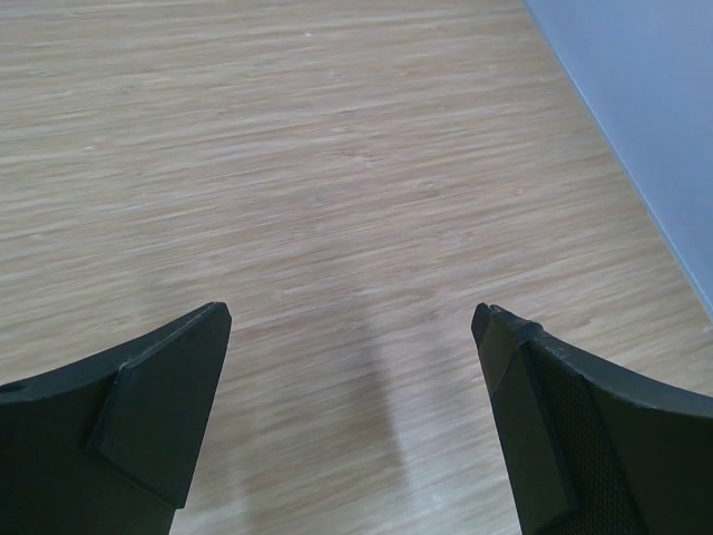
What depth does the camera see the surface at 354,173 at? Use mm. 263
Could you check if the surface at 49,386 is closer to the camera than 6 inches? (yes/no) yes
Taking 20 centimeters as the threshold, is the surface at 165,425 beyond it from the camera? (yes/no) no
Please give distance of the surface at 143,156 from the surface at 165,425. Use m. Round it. 0.19
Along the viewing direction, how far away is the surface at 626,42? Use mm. 313
